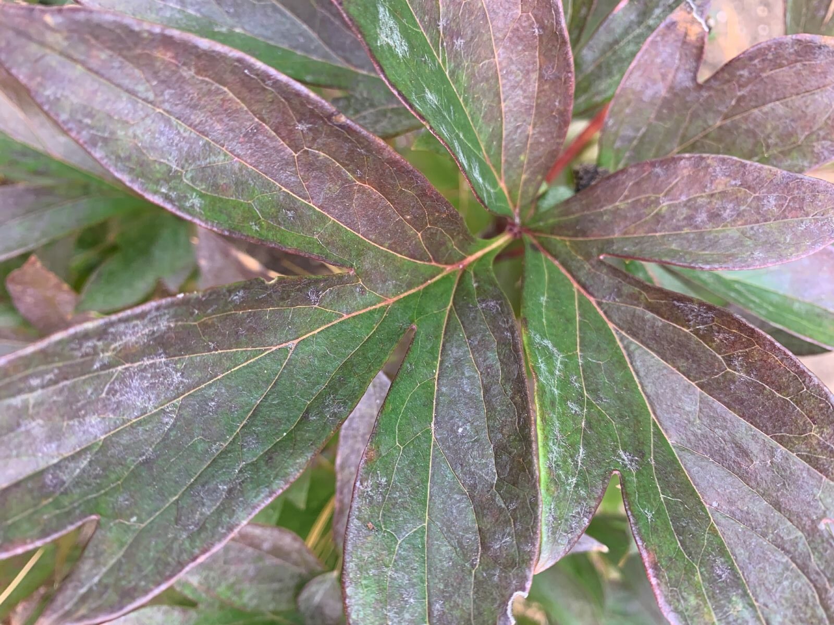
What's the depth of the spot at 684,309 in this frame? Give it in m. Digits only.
0.108
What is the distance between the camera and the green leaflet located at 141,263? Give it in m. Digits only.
0.156
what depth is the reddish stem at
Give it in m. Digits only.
0.172
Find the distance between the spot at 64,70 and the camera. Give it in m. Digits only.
0.086
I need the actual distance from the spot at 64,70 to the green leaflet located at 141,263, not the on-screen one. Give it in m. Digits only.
0.074
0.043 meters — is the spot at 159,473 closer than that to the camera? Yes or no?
no
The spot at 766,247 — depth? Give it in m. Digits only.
0.104
